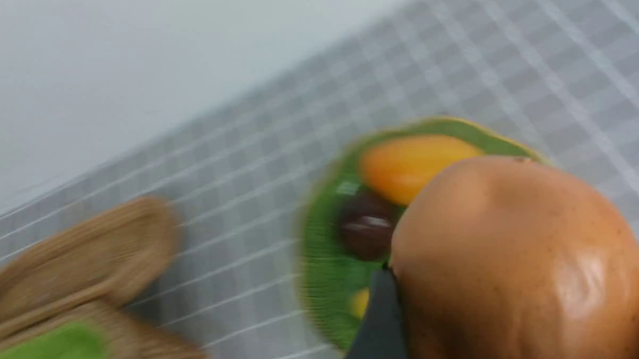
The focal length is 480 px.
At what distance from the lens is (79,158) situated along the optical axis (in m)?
0.718

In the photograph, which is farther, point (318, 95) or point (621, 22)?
point (318, 95)

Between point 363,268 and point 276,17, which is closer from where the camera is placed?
point 363,268

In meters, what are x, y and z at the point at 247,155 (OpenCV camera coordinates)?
(-0.094, -0.032, 0.632)

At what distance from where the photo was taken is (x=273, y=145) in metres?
0.621

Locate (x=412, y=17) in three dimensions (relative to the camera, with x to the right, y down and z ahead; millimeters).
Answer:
(120, -208, 623)

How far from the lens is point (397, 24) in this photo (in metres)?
0.630

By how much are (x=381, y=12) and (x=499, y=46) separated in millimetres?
173

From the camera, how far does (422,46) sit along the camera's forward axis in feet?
1.938

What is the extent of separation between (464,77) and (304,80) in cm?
21.6

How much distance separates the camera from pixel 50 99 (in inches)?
24.81

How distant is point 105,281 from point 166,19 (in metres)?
0.310

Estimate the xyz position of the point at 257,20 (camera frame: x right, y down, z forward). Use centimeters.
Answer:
(-7.7, -19.9, 61.3)

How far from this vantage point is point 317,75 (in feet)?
2.130

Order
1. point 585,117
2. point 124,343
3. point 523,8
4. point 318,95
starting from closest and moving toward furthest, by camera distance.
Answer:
point 124,343 → point 585,117 → point 523,8 → point 318,95

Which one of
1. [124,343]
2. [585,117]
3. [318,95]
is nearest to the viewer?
[124,343]

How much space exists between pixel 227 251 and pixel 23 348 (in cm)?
21.4

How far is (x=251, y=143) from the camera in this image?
0.640 metres

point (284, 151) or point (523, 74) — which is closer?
point (523, 74)

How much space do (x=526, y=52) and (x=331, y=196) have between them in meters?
0.263

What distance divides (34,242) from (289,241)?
43.1cm

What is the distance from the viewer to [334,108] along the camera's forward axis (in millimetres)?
604

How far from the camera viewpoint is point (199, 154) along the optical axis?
26.59 inches
